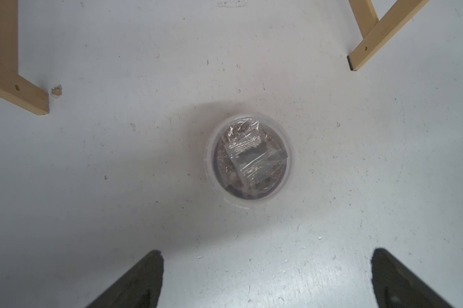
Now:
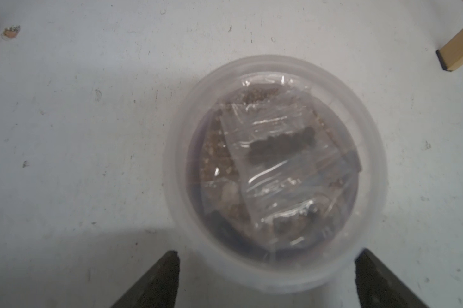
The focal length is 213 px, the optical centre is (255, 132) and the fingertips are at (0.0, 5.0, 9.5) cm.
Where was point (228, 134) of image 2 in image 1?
[228, 151]
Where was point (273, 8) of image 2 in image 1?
[234, 39]
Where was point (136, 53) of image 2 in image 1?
[148, 92]
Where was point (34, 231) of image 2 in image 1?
[126, 211]
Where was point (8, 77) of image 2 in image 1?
[70, 124]
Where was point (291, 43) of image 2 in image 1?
[250, 66]
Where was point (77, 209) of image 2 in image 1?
[145, 196]
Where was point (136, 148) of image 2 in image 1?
[167, 157]
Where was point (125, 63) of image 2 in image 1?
[143, 101]
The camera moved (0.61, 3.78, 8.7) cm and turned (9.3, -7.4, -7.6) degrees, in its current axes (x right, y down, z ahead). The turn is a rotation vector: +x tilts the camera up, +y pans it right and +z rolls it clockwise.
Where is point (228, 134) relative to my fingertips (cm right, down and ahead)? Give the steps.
Match in image 1: (228, 151)
Lens distortion: small
Without the rotation = (228, 151) rotated by (-9.3, 7.4, 7.6) degrees = (251, 184)
Shift in y = 184 - 134 = 50 px
Pixels from centre = 184 - 132 = 52 px
Depth = (focal length * move down - pixels from centre * move ahead) / shift = (213 * 3.78 - 52 * 8.7) / 50 = (805.14 - 452.4) / 50 = 352.74 / 50 = 7.1 cm
Right of the camera = (x - centre x) * depth / focal length = (228 - 255) * 7.1 / 213 = -0.9 cm
Down from the camera = (y - centre y) * depth / focal length = (134 - 132) * 7.1 / 213 = 0.1 cm
Offset = (right, down, depth) - fingertips = (-0.9, 0.1, 7.1) - (0.0, 5.0, 9.5) = (-0.9, -4.9, -2.4) cm
Between the fingers? no
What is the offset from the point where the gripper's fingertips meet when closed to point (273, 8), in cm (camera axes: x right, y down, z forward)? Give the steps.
Match in image 1: (234, 39)
Lens distortion: small
Without the rotation = (234, 39) rotated by (-9.3, 7.4, 7.6) degrees = (272, 78)
Shift in y = 78 - 8 = 70 px
Pixels from centre = 78 - 132 = -54 px
Depth = (focal length * move down - pixels from centre * move ahead) / shift = (213 * 3.78 - (-54) * 8.7) / 70 = (805.14 - (-469.8)) / 70 = 1274.94 / 70 = 18.2 cm
Right of the camera ≈ 1.5 cm
Down from the camera ≈ -9.9 cm
Offset = (right, down, depth) - fingertips = (1.5, -9.9, 18.2) - (0.0, 5.0, 9.5) = (1.5, -14.9, 8.7) cm
Between the fingers? no
